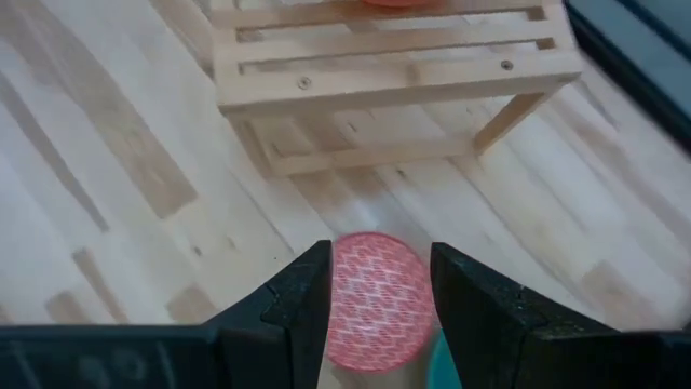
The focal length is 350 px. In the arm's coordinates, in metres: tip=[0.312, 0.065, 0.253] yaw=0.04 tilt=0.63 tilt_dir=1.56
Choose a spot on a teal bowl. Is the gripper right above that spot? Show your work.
Teal bowl: pixel (439, 374)
Where the gripper would land: (355, 279)
Offset right in the picture: about 0.084 m
Offset up in the picture: about -0.085 m
Picture right, in the arm's axes = (cos(yaw), sin(yaw)) = (cos(0.04), sin(0.04)) = (0.999, 0.040)
Picture up, in the arm's axes = (-sin(yaw), cos(yaw)) = (-0.040, 0.999)
Move = offset right * picture right + offset up * picture up = 0.084 * (0.999, 0.040) + (-0.085) * (-0.040, 0.999) = (0.087, -0.082) m
Target = tip + move = (0.312, 0.065) + (0.087, -0.082) = (0.399, -0.017) m
Length of the move = sqrt(0.087^2 + (-0.082)^2) = 0.120 m
Lined up (within 0.02 m)? 0.120 >= 0.02, so no
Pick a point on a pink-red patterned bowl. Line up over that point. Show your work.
Pink-red patterned bowl: pixel (382, 304)
Where the gripper would land: (355, 279)
Offset right in the picture: about 0.023 m
Offset up in the picture: about -0.020 m
Picture right, in the arm's axes = (cos(yaw), sin(yaw)) = (cos(0.04), sin(0.04)) = (0.999, 0.040)
Picture up, in the arm's axes = (-sin(yaw), cos(yaw)) = (-0.040, 0.999)
Move = offset right * picture right + offset up * picture up = 0.023 * (0.999, 0.040) + (-0.020) * (-0.040, 0.999) = (0.024, -0.019) m
Target = tip + move = (0.312, 0.065) + (0.024, -0.019) = (0.336, 0.046) m
Length of the move = sqrt(0.024^2 + (-0.019)^2) = 0.031 m
Lined up before moving (within 0.02 m)? 0.031 >= 0.02, so no
